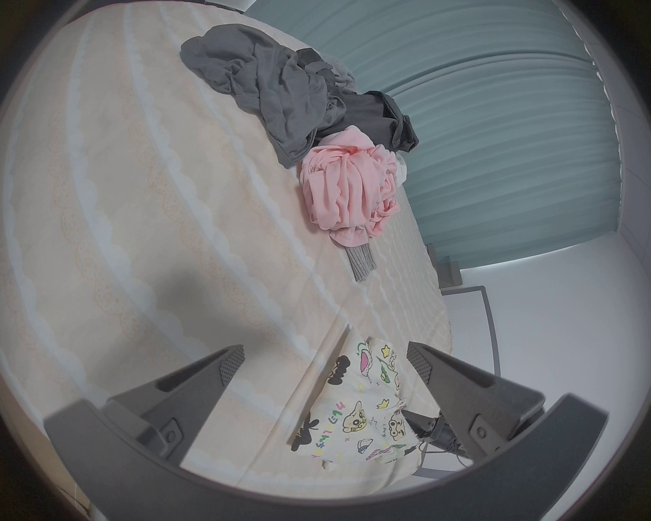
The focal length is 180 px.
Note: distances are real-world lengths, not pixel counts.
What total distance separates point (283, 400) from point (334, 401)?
0.059 metres

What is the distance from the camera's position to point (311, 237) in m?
0.240

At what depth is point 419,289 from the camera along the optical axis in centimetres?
78.9

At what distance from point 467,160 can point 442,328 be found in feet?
3.991

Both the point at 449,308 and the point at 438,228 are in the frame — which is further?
the point at 438,228

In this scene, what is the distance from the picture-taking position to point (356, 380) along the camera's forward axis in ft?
0.669

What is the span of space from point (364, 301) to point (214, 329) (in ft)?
0.855

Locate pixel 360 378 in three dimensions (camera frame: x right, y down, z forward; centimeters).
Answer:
(4.8, 16.2, 21.1)

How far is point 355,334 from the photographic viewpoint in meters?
0.253

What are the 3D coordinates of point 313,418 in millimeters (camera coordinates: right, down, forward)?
(-12, 169, 149)

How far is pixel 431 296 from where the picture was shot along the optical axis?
935 mm

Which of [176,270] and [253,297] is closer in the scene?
[176,270]

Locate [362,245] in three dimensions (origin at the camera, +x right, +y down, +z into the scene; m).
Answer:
(0.069, -0.027, 0.323)

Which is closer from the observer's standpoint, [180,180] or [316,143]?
[180,180]

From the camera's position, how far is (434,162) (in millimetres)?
1110

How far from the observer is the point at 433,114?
2.933 ft

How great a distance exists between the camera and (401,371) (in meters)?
0.432

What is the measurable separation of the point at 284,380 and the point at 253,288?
10.3cm

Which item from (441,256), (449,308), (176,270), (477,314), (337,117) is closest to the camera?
(176,270)

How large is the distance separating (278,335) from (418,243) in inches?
42.32

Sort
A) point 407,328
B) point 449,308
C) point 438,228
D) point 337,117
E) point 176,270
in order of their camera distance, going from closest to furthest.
point 176,270, point 337,117, point 407,328, point 449,308, point 438,228

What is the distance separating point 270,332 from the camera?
16.4 cm

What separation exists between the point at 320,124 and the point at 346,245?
190 mm
